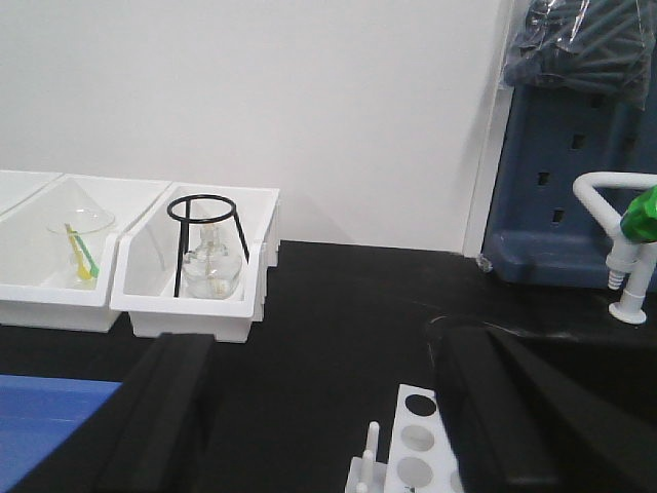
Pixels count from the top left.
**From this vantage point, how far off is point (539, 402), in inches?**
3.3 inches.

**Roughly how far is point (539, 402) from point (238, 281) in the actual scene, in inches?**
23.2 inches.

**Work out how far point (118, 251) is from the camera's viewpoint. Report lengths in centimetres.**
56.0 centimetres.

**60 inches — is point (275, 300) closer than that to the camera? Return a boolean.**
True

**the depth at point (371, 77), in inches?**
27.8 inches.

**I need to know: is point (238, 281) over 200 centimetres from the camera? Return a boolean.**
False

